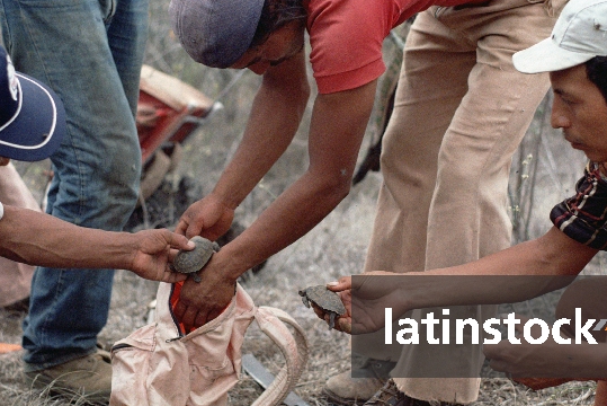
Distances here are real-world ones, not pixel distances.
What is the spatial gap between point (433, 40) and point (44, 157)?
55.6 inches

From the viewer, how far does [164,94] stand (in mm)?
4677

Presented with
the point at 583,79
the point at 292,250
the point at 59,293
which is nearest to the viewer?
the point at 583,79

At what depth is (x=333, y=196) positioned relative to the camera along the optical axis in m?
2.63

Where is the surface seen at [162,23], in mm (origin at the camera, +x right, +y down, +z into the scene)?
(-953, -1217, 6564)

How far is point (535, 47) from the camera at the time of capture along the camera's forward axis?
2.26 m

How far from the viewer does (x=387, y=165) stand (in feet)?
10.5

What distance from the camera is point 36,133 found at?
2242 mm

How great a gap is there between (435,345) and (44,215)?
47.7 inches

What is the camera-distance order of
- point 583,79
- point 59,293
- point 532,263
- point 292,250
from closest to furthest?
1. point 583,79
2. point 532,263
3. point 59,293
4. point 292,250

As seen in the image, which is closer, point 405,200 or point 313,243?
point 405,200

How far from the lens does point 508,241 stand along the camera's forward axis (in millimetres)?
2905

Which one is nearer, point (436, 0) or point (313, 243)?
point (436, 0)

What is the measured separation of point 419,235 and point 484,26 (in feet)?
2.34

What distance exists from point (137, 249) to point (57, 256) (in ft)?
0.74

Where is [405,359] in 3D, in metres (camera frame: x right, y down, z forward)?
(0.32, 0.48, 2.99)

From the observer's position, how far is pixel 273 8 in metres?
2.42

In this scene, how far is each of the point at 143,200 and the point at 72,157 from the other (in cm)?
160

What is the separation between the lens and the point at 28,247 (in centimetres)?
262

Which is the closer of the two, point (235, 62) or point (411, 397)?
point (235, 62)

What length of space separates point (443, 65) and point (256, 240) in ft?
3.04

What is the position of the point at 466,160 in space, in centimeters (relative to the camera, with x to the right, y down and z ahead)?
(47, -12, 281)

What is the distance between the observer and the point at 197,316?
289 centimetres
